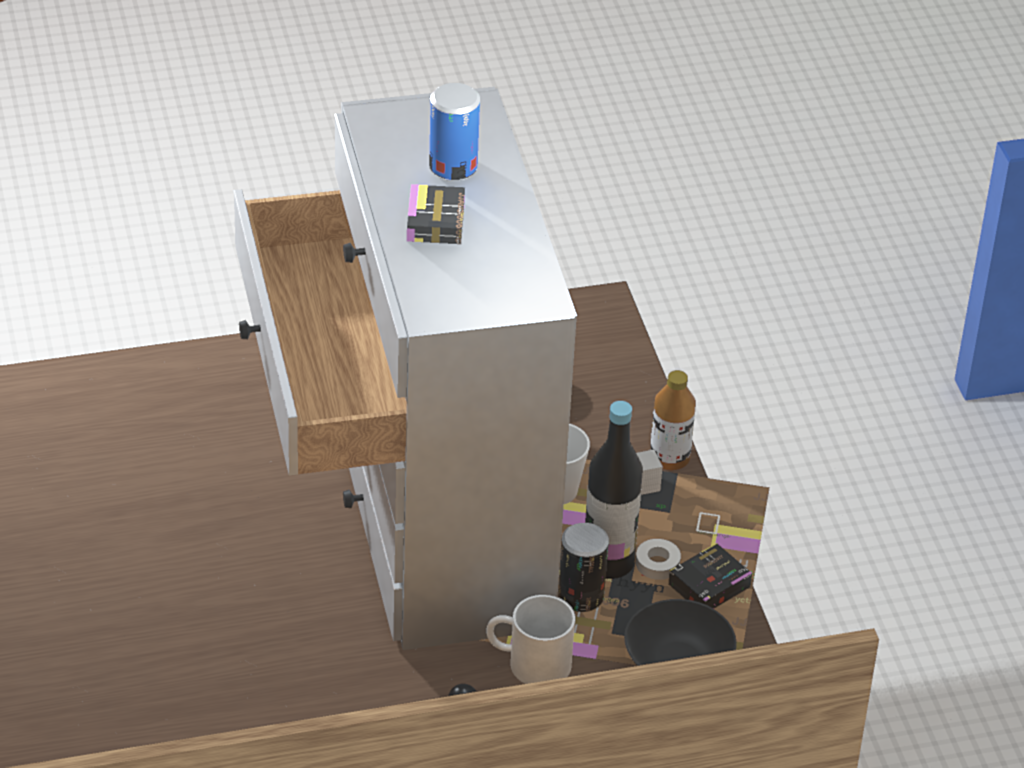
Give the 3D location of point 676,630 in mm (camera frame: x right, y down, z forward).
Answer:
(232, 348, 4442)

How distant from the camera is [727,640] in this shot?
4404 mm

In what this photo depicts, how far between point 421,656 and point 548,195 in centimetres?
190.8

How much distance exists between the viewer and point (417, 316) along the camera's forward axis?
4.039 m

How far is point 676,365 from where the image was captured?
19.009 feet

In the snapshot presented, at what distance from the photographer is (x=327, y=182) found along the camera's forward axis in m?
6.148

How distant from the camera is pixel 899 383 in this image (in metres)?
5.781

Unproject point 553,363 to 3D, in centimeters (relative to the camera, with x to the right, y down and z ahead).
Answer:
(5.4, -2.7, 409.5)

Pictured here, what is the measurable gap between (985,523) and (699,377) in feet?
1.987

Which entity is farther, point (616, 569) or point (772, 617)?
point (772, 617)

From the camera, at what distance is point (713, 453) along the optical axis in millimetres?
5625

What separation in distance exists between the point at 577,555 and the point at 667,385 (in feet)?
1.171

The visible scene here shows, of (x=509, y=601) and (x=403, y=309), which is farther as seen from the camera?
(x=509, y=601)

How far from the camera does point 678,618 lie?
4.444 m

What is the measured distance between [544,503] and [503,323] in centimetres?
34.0

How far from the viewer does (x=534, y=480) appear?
423.5 centimetres

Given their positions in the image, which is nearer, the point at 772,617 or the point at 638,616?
the point at 638,616
